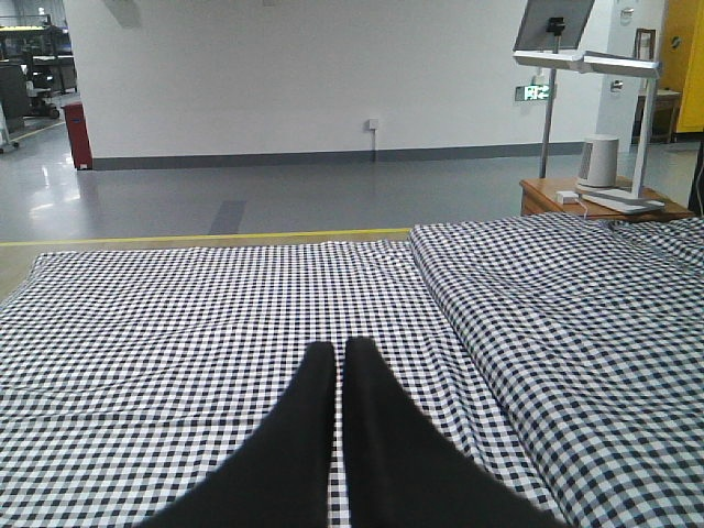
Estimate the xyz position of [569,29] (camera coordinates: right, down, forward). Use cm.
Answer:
(89.2, -82.4, 214.0)

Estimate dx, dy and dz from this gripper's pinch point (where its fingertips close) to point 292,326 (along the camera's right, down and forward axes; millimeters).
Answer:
(-96, 141, 966)

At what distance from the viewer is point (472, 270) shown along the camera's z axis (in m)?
1.186

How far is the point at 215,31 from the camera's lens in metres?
4.188

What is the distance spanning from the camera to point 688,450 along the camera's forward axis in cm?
62.3

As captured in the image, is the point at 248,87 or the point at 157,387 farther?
the point at 248,87

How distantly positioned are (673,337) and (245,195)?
321.0cm

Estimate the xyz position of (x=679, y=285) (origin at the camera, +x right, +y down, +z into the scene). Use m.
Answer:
(0.624, 0.083, 1.012)

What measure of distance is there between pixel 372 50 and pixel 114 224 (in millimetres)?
2363

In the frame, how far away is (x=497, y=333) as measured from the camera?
0.915 meters

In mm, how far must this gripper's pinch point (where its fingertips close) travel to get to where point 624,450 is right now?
645

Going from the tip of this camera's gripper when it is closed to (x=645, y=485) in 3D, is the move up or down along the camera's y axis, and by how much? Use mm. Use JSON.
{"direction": "down", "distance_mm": 231}

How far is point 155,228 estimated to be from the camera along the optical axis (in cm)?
320.3

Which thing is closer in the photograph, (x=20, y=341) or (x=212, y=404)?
(x=212, y=404)

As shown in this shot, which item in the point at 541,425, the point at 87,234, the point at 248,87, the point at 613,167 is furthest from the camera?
the point at 248,87

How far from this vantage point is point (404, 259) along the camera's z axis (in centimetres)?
139.4

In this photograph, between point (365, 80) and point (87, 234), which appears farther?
point (365, 80)

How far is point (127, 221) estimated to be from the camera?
3.334 m

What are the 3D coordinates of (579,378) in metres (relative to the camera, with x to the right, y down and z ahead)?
(0.338, 0.196, 0.776)

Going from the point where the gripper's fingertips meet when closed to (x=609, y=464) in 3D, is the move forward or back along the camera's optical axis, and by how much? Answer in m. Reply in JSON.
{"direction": "forward", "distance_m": 0.499}

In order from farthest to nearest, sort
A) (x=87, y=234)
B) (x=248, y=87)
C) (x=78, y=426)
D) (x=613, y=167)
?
1. (x=248, y=87)
2. (x=87, y=234)
3. (x=613, y=167)
4. (x=78, y=426)

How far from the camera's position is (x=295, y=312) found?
1137 millimetres

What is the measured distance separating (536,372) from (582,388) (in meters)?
0.066

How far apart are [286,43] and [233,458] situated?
447.8 cm

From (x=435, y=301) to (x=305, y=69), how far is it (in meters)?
3.532

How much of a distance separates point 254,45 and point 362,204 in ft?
5.455

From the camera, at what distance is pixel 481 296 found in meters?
1.044
